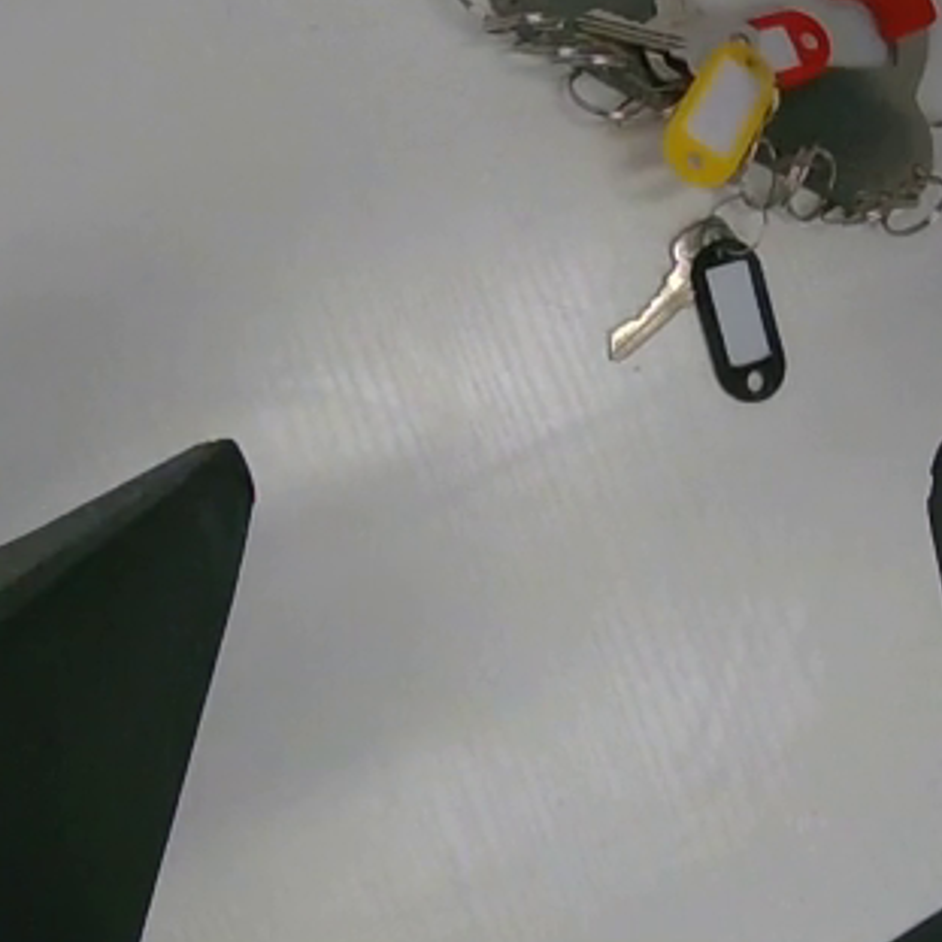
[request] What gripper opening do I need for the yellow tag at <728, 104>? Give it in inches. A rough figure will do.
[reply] 1 in wide.
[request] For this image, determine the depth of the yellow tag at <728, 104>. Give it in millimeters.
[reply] 331 mm from the camera.
